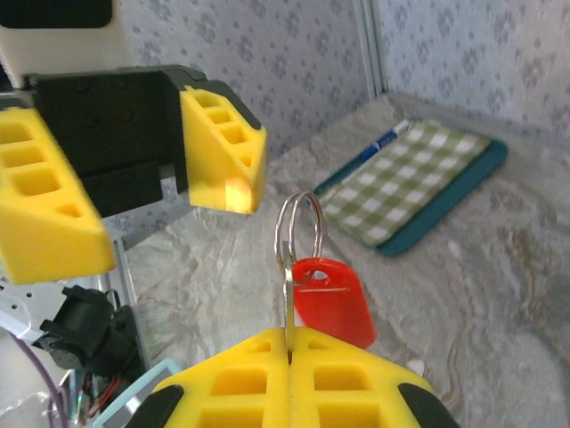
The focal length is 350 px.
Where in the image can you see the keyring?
(288, 259)

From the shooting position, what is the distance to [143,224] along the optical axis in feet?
2.562

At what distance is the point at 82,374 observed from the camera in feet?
1.671

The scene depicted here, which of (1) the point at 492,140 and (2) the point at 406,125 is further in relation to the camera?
(2) the point at 406,125

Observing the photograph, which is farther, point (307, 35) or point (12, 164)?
point (307, 35)

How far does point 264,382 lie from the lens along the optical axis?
0.069 m

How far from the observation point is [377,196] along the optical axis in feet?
1.962

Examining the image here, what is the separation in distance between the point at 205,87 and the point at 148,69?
0.028 meters

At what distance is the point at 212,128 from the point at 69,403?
1.816 ft

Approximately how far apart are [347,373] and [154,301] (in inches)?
23.37

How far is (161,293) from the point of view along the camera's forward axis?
1.993 feet

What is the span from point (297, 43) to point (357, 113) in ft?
0.694

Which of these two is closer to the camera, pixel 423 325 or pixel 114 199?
pixel 114 199

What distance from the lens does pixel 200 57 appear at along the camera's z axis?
674 mm

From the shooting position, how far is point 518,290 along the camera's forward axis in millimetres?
420

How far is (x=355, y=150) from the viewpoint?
0.729 m

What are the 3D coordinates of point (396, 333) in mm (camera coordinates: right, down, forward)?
(137, 148, 430)

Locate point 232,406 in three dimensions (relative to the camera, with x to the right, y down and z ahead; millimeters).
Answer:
(-9, 32, 58)
